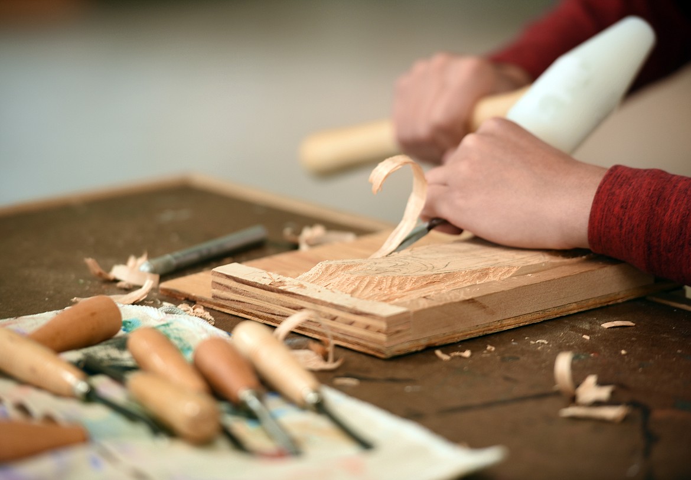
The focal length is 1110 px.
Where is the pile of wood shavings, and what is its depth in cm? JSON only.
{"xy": [585, 394], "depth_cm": 65.5}
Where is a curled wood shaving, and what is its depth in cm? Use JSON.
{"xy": [411, 203], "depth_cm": 88.1}
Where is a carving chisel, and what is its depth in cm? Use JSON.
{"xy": [285, 371], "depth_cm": 63.3}
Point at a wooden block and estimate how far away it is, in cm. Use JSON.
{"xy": [417, 290], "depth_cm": 75.1}
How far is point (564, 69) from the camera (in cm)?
93.3
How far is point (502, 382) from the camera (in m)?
0.68
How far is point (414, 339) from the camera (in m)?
0.71
